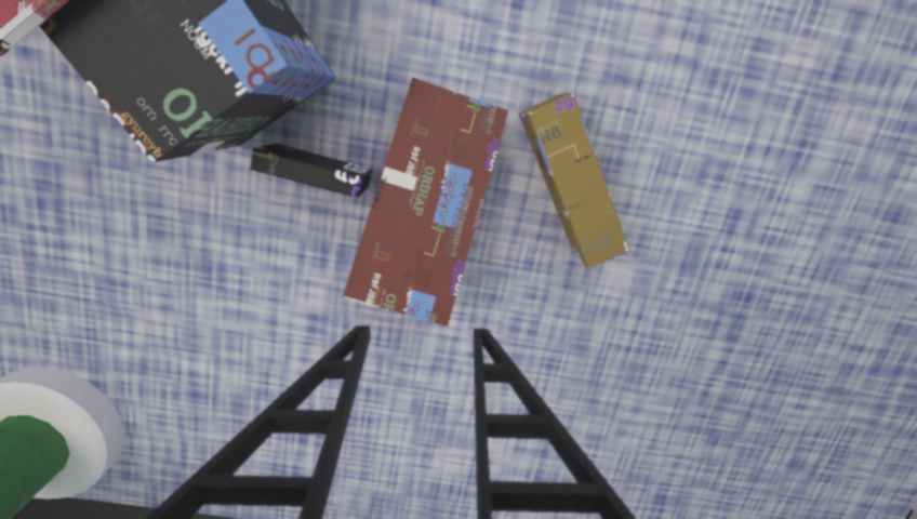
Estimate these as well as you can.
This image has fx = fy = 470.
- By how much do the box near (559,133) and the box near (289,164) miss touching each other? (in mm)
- 87 millimetres
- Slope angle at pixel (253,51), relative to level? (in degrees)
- 0°
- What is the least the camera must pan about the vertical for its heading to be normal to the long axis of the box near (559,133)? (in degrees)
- 66°
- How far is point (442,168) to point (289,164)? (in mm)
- 77 millimetres
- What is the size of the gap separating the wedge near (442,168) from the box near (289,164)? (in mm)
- 7 millimetres
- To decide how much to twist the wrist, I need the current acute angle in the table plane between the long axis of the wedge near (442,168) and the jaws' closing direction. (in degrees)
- 73°
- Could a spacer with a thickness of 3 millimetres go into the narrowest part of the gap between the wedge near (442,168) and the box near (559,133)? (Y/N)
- Y
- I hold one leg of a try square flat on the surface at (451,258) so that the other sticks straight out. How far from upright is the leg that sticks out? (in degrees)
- 25°
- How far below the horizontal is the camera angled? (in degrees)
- 72°
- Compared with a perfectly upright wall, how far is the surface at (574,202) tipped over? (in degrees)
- 90°
